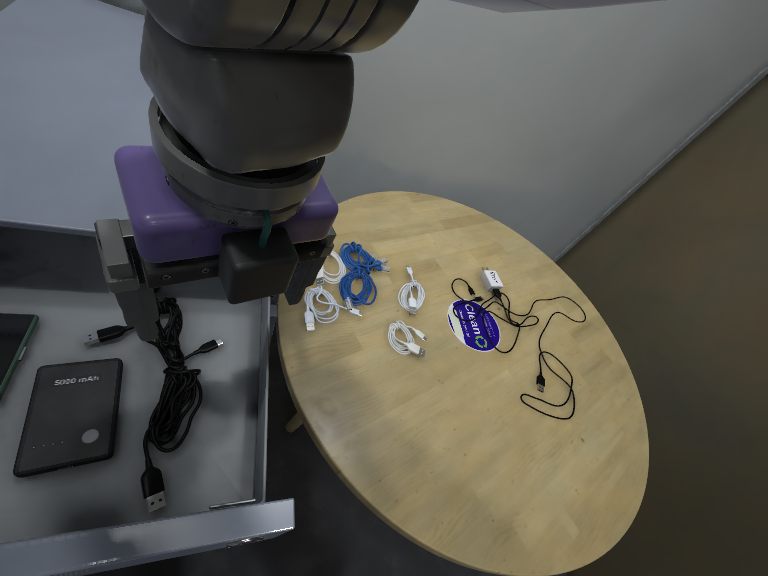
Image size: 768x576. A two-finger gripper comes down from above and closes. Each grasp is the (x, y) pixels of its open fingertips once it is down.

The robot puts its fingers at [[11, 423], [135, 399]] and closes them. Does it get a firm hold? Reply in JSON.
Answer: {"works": true}

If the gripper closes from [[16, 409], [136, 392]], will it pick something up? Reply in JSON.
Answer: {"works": true}

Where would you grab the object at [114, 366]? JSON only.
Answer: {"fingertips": [[12, 424], [134, 405]]}

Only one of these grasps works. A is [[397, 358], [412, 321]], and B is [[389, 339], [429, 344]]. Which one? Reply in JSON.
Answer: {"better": "A", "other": "slips"}

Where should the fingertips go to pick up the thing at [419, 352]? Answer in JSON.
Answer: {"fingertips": [[400, 357], [411, 323]]}

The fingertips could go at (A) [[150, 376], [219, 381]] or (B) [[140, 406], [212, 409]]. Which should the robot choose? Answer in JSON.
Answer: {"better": "B", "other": "off_balance"}

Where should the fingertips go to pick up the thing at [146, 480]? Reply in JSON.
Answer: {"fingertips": [[132, 433], [201, 435]]}

